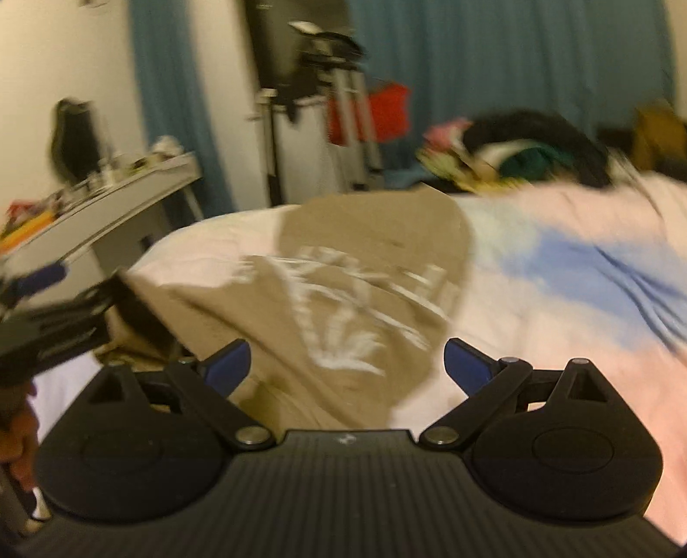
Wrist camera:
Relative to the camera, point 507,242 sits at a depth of 36.7 cm.
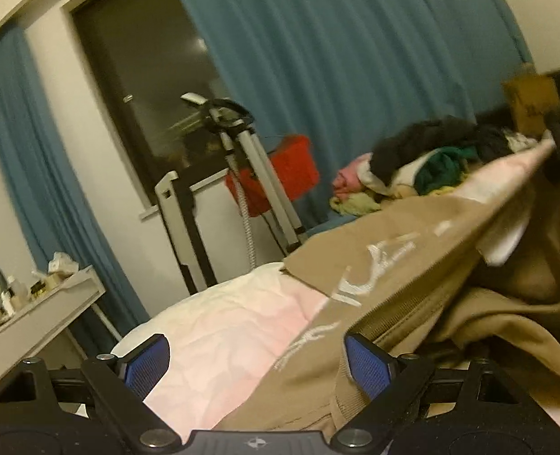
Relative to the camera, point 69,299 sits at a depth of 123.7 cm.
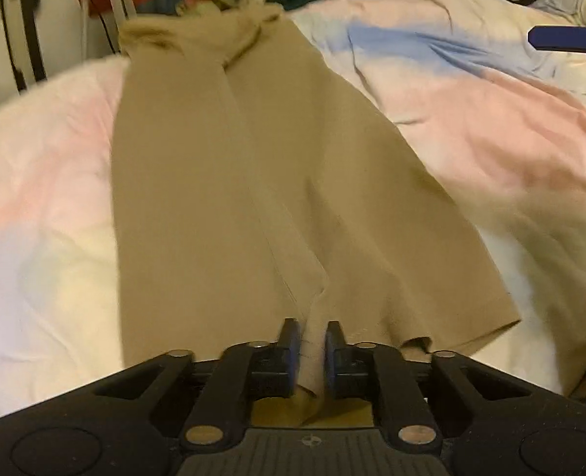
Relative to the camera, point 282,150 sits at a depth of 27.5 cm.
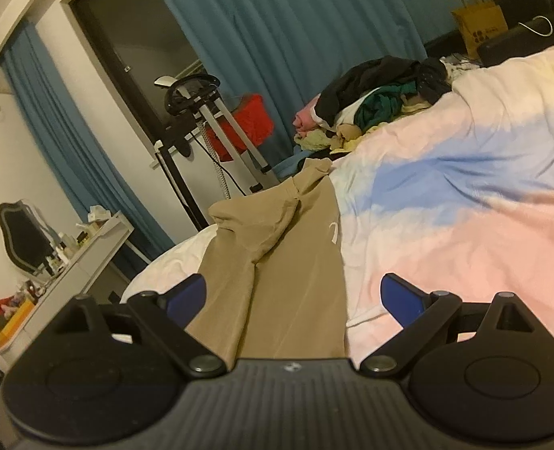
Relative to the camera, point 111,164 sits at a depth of 175.0 cm.
